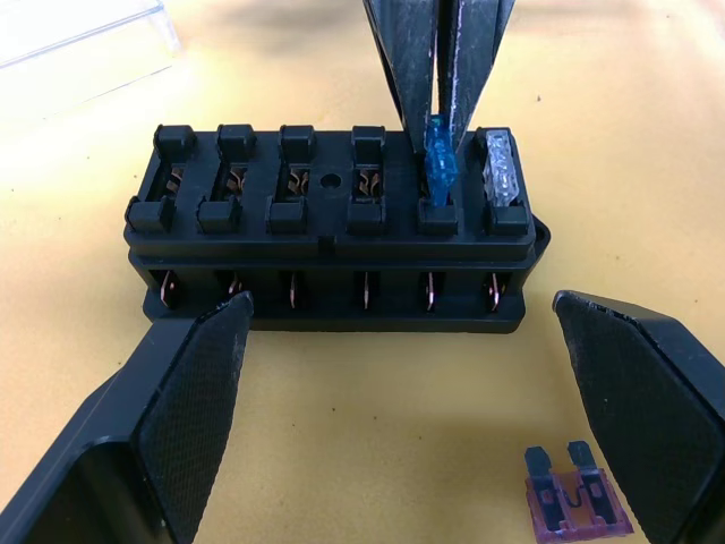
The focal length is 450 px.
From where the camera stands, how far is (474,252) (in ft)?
0.310

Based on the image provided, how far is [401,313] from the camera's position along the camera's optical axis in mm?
105

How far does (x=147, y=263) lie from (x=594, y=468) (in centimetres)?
10.4

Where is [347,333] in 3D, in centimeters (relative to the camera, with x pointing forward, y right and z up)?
(11.3, -0.4, -1.6)

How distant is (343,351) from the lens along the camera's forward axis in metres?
0.110

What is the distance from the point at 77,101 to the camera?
0.537 ft

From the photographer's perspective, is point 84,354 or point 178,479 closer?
point 178,479

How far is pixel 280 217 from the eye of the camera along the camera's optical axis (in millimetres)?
92

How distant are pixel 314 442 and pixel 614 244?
95mm

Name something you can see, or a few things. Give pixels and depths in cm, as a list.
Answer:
- grey fuse [499, 170]: 9.4 cm
- blue fuse [438, 170]: 9.1 cm
- black fuse box [330, 266]: 9.8 cm
- purple fuse [577, 503]: 8.5 cm

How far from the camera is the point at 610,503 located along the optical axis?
0.085 metres

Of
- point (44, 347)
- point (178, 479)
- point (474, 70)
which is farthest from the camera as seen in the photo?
point (44, 347)

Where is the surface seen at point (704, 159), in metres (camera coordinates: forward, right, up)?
(0.139, 0.107, 0.035)

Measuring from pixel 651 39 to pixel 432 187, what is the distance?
0.152 m

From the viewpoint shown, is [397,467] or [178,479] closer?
[178,479]

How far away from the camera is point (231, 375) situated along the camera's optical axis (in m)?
0.087

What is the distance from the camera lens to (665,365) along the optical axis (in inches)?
2.55

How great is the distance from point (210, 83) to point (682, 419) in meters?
0.174
